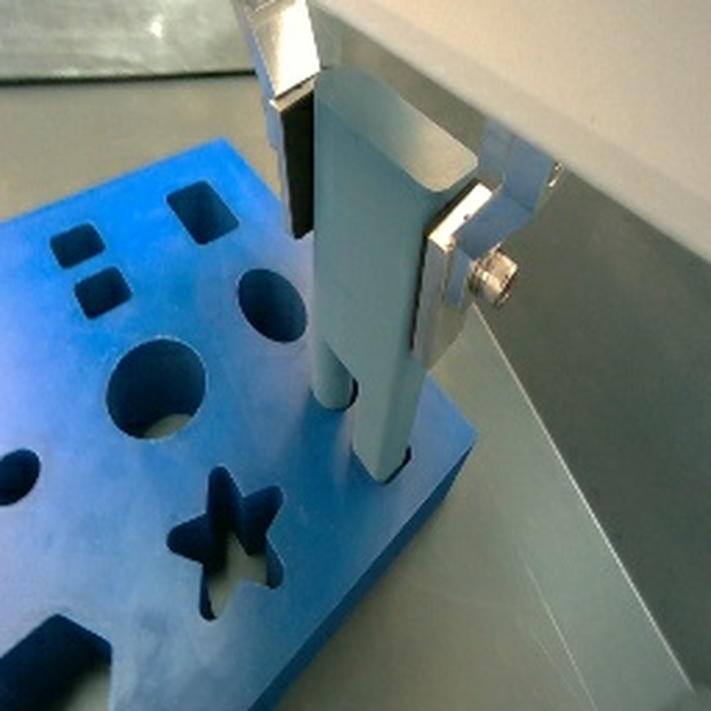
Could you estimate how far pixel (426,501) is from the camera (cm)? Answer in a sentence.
From where the picture was taken, pixel (426,501) is about 19.1 centimetres away.
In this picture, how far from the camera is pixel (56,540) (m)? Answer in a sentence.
Looking through the camera, pixel (56,540) is about 0.158 metres away.
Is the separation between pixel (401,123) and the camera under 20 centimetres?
Yes.
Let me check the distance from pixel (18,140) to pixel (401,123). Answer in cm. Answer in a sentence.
Pixel (401,123) lies at a distance from pixel (18,140) of about 36.9 centimetres.
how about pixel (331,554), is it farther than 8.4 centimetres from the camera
Yes.
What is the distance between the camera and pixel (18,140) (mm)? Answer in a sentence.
In this image, the depth of pixel (18,140) is roughly 346 millimetres.
